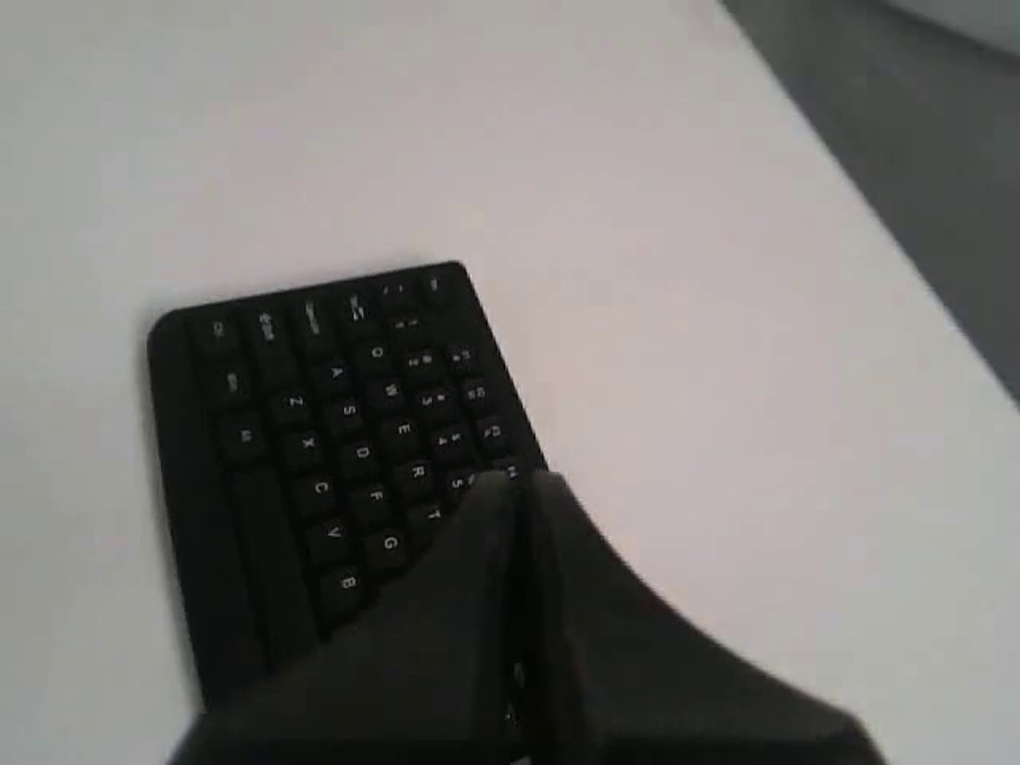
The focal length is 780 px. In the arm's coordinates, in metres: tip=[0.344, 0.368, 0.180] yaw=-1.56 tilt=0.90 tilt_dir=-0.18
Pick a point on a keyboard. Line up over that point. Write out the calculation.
Keyboard: pixel (330, 415)
Where the gripper would land: (377, 705)
Error right in the picture ≈ -0.030 m
Error up in the picture ≈ 0.103 m
Picture right, in the arm's axes = (cos(yaw), sin(yaw)) = (cos(-1.56), sin(-1.56)) = (0.011, -1.000)
Picture up, in the arm's axes = (-sin(yaw), cos(yaw)) = (1.000, 0.011)
Move = error right × picture right + error up × picture up = -0.030 × (0.011, -1.000) + 0.103 × (1.000, 0.011) = (0.103, 0.031) m
Goal = tip + move = (0.344, 0.368) + (0.103, 0.031) = (0.447, 0.399) m
Length of the move = √(0.103² + 0.031²) = 0.108 m
Lined up already (within 0.02 m)? 0.108 ≥ 0.02, so no
